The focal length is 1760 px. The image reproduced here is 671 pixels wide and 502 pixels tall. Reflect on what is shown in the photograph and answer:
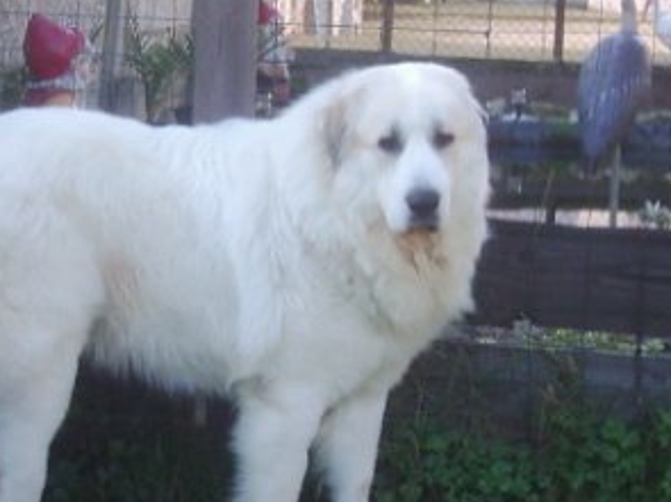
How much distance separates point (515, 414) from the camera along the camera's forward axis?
537 centimetres

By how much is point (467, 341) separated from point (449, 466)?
0.39 metres

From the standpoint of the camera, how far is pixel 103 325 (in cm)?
496

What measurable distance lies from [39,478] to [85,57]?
3.23m

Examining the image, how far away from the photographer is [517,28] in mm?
11529

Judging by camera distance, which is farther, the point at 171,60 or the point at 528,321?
the point at 171,60

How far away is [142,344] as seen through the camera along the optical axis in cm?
498

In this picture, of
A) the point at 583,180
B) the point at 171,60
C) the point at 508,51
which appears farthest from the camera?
the point at 508,51

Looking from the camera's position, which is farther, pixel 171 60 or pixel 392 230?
pixel 171 60

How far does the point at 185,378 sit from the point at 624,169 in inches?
276

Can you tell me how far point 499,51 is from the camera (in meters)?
13.3

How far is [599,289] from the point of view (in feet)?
17.8

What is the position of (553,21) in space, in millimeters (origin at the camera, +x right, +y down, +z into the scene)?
(1487, -1567, 12033)

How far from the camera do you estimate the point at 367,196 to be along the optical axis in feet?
15.6

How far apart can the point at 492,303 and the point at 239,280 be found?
937 millimetres

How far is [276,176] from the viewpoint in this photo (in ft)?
16.2

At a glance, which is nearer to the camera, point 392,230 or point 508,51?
point 392,230

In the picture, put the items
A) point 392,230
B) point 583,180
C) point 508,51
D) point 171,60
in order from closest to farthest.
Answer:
point 392,230 → point 171,60 → point 583,180 → point 508,51

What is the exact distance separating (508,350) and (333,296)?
76 centimetres

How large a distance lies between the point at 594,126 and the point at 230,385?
4466 millimetres

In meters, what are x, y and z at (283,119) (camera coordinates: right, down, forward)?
(-0.15, -0.38, 5.03)

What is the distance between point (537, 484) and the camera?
17.2 ft

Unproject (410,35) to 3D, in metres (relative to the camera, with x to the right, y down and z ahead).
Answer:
(0.40, -1.16, 9.40)
